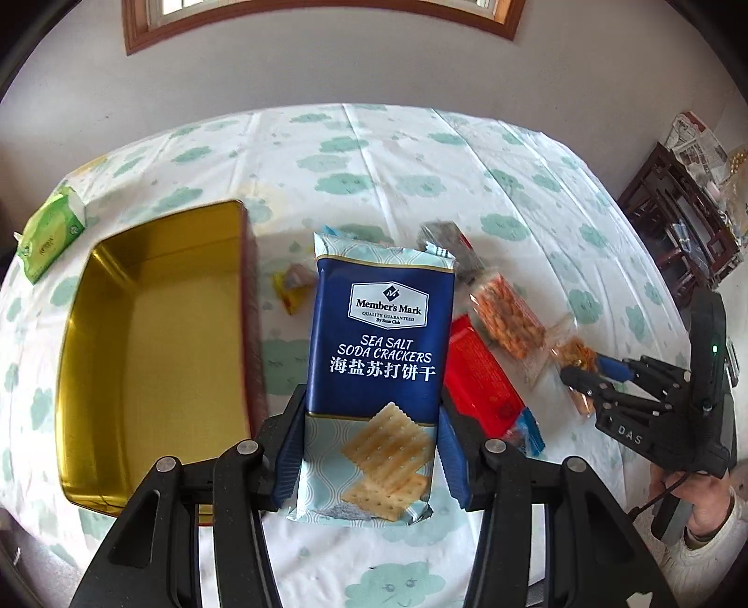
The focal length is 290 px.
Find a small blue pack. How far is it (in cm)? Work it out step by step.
Position in the image: (383, 307)
Opposite edges: (308, 377), (440, 389)
Size in the image = √((440 - 308)² + (389 - 377)²) = 133 px
True size ≈ 4.8 cm
Depth = focal length × true size / size in the image = 290 × 4.8 / 133 = 10.5 cm
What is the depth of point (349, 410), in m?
0.098
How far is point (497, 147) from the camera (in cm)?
41.7
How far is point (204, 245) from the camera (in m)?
0.242
